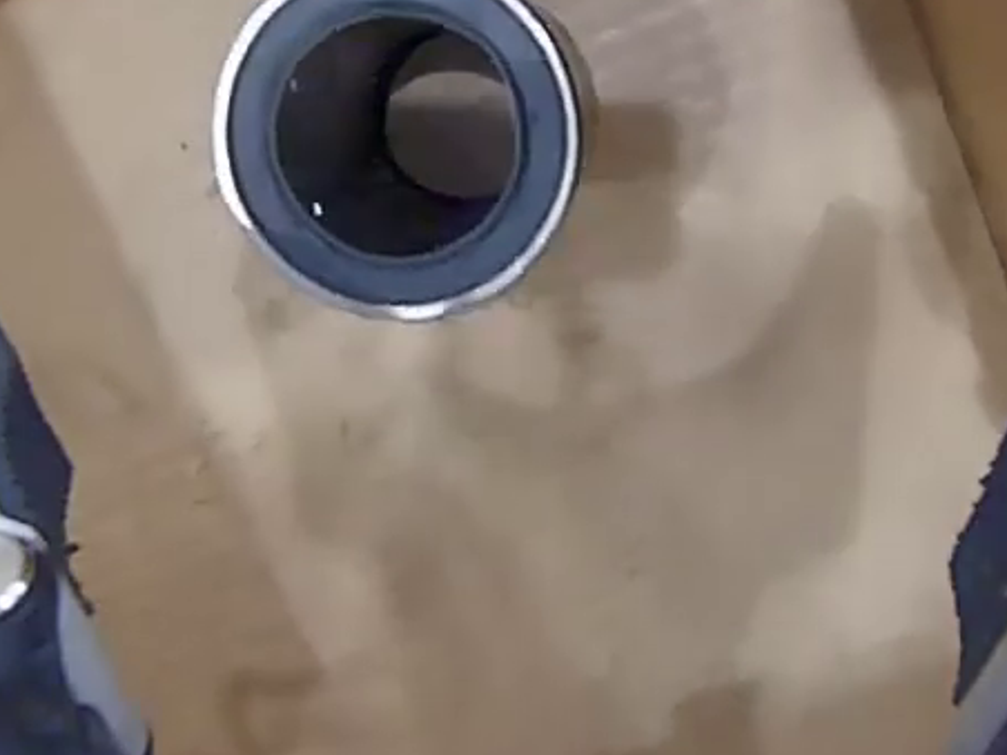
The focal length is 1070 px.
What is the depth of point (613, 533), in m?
0.23
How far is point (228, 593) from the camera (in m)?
0.23
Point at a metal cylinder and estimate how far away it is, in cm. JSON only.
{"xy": [457, 172], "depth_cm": 21.6}
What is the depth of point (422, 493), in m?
0.23
